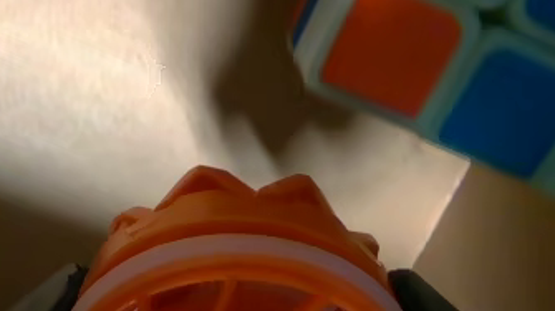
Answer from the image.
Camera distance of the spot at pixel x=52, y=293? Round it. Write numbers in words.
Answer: three inches
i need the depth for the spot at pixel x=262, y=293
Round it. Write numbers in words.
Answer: three inches
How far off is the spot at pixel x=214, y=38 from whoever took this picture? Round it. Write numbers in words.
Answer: five inches
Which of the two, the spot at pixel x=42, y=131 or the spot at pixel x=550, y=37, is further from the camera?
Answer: the spot at pixel x=42, y=131
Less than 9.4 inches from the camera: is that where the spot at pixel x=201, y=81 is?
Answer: yes
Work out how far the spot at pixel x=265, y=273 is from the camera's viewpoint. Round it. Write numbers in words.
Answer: three inches
